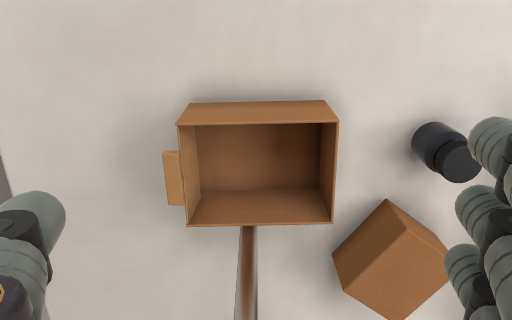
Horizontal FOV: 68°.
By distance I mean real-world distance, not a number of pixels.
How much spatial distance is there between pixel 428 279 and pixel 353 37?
1.147ft

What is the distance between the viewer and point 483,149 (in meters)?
0.172

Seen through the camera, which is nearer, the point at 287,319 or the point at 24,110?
the point at 24,110

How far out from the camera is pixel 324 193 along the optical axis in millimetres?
523

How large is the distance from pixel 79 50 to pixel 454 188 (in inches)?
22.64

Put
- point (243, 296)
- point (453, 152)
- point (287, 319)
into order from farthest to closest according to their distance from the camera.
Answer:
point (287, 319) → point (453, 152) → point (243, 296)

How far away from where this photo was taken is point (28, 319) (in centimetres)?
12.0

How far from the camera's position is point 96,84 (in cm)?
51.7

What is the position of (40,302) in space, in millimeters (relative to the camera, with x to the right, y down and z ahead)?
(-80, 53, 140)

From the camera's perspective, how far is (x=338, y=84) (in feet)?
1.695

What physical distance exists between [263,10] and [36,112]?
1.135 ft

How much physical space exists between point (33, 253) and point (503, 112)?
0.589m

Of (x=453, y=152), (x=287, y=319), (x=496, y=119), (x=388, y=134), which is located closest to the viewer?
(x=496, y=119)

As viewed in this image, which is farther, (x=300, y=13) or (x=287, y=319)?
(x=287, y=319)

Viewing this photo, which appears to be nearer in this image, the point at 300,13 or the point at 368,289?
the point at 300,13

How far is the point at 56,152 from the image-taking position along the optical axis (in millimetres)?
554

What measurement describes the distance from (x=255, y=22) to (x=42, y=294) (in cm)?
42.0

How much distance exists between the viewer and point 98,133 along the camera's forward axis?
21.38 inches

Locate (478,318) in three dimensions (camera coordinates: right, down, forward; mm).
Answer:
(99, 70, 167)

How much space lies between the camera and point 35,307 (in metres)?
0.136

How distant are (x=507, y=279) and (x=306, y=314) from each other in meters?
0.581

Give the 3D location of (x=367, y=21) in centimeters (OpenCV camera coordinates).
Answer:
(14.4, -17.9, 48.6)

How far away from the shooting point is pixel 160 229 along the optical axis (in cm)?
60.4
